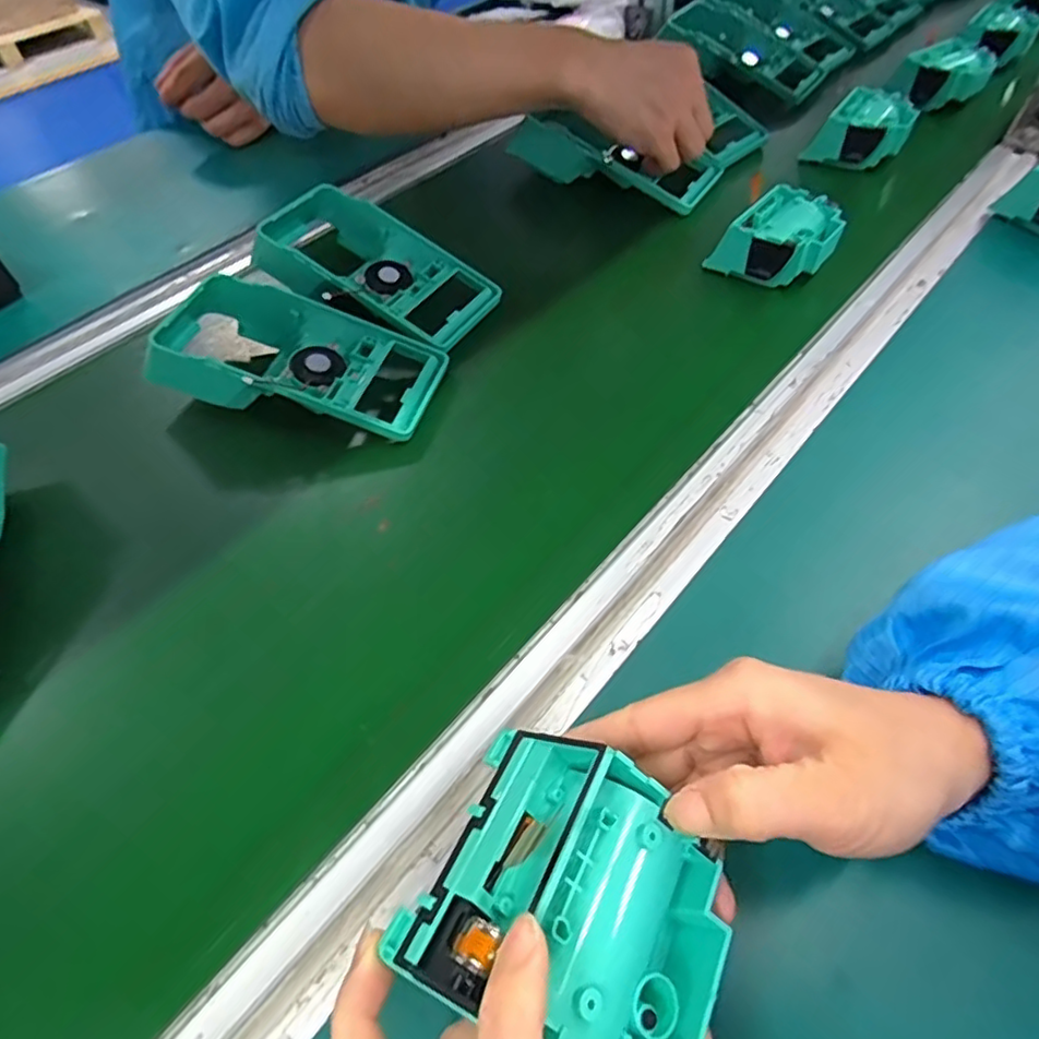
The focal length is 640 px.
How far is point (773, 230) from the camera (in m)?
0.45
